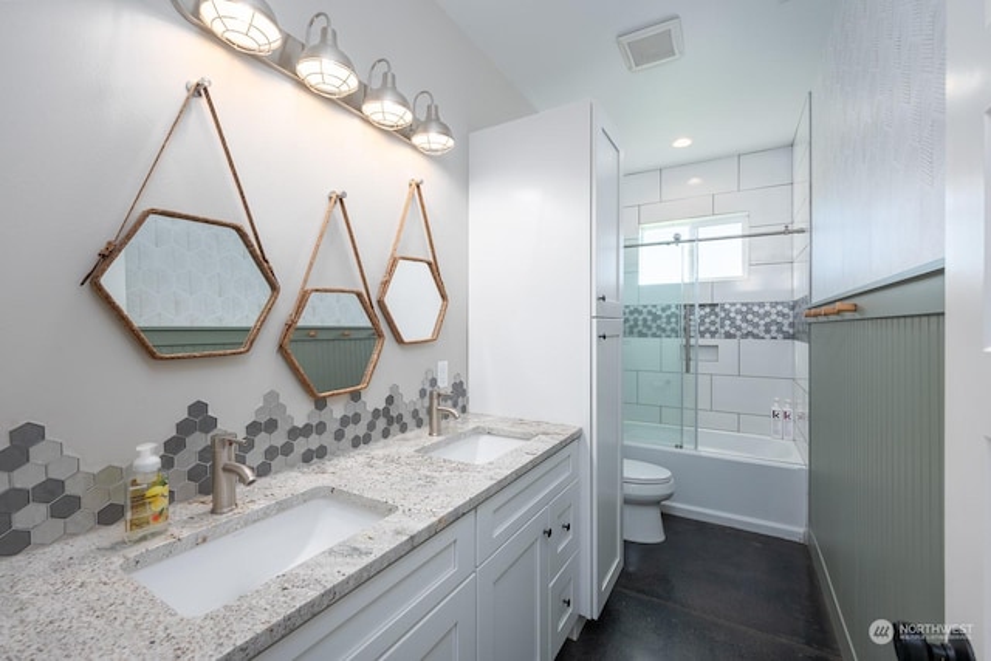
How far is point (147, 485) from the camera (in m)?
0.84
